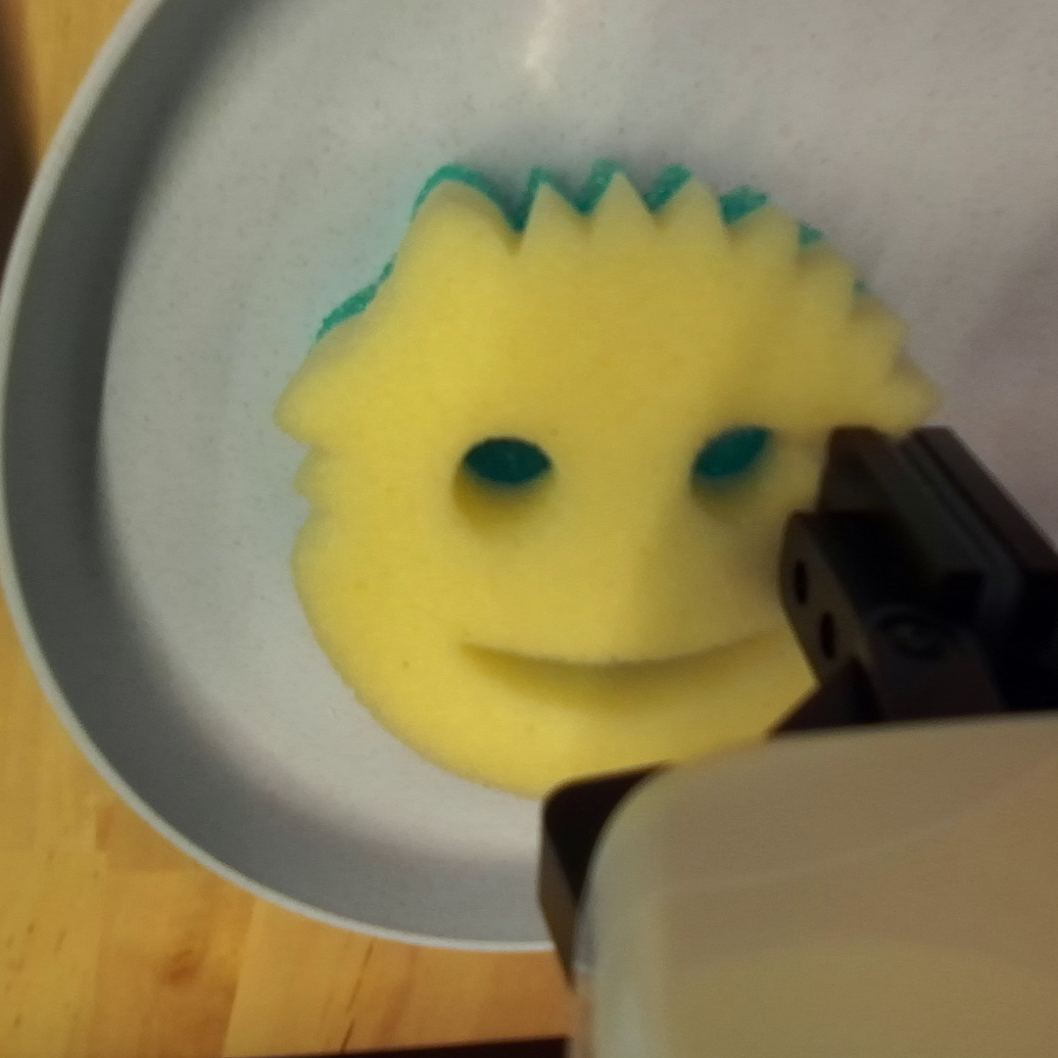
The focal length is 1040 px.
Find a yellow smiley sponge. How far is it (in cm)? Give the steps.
Position in the image: (571, 395)
Opposite edges: (446, 767), (703, 184)
Size in pixels = √((703 − 446)² + (767 − 184)²) = 637 px
True size ≈ 9.7 cm
Distance from the camera = focal length × true size ÷ size in pixels = 1040 × 9.7 ÷ 637 = 15.8 cm
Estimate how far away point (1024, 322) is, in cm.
21.1
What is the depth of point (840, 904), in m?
0.067
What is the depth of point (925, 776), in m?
0.075
